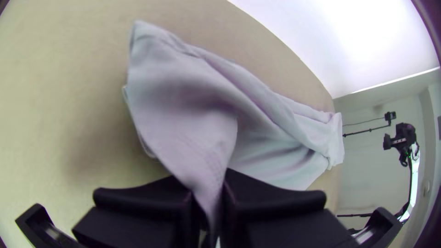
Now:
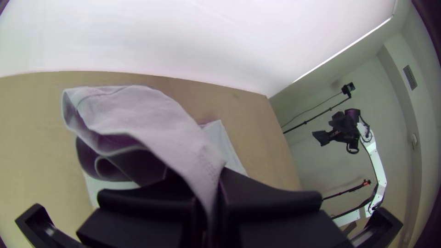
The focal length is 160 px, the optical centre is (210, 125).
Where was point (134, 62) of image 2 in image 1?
[260, 11]
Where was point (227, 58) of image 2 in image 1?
[329, 48]
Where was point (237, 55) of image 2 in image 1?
[336, 50]
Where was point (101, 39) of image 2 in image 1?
out of view
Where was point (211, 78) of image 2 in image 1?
[306, 62]
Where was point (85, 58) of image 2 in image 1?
out of view
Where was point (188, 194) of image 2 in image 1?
on the gripper
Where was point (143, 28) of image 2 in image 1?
out of view
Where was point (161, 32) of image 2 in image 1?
out of view
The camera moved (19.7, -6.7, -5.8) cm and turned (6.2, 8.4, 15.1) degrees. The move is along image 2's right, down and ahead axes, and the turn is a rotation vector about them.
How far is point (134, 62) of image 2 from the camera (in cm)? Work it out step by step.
Match in image 1: (260, 11)
Lens distortion: too large to triangulate
Estimated depth: about 35.2 cm
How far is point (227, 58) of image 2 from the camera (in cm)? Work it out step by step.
Match in image 1: (329, 48)
Lens distortion: too large to triangulate
Estimated depth: about 49.3 cm
